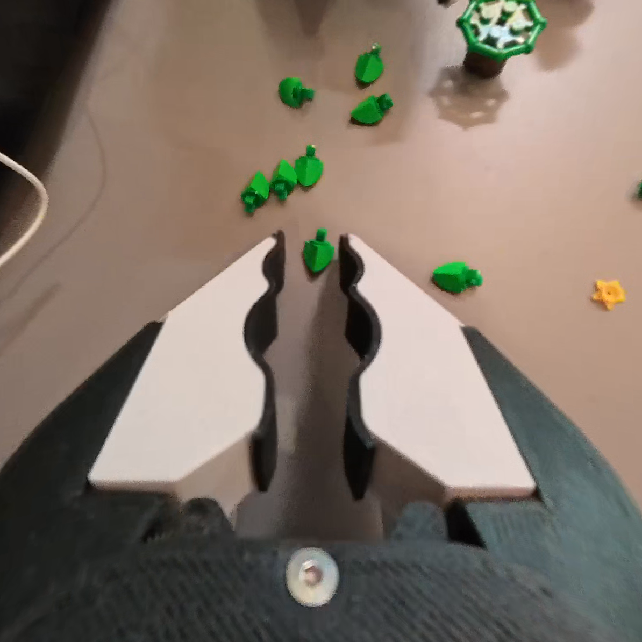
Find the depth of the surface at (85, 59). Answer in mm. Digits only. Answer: 174
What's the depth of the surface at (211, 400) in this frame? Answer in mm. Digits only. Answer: 78
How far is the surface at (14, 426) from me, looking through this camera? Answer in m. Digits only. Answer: 0.157
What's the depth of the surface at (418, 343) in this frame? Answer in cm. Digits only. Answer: 9.0
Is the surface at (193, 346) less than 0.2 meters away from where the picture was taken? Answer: yes
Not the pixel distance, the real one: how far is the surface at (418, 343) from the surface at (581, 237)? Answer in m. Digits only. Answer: 0.102
